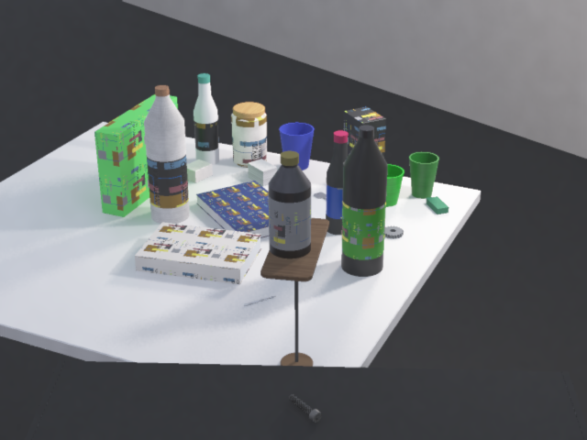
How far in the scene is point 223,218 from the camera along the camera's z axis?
2.24 m

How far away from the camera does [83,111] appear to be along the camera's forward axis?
5.17 metres

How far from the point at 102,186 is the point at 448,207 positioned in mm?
796

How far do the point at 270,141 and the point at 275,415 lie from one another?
3788 mm

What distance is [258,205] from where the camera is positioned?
229.8 cm

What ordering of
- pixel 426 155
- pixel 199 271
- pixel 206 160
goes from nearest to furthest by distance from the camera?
pixel 199 271 → pixel 426 155 → pixel 206 160

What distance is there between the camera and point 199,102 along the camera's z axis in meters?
2.49

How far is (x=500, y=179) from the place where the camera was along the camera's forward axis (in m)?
4.42

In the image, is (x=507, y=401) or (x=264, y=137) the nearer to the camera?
(x=507, y=401)

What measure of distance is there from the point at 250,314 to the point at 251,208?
411 millimetres

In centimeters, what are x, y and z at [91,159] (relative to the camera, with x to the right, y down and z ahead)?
(-52.4, -15.8, 259.8)

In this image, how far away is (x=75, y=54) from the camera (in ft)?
19.72

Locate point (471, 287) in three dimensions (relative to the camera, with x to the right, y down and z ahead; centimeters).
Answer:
(64.0, 24.2, 359.8)

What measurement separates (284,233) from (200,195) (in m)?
0.77

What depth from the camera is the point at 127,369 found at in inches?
44.75

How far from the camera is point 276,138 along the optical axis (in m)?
4.83

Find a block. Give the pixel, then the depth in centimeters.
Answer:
(260,171), 243.7 centimeters

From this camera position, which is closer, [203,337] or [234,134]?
[203,337]

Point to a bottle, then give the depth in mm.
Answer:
(364, 207), 1986 mm
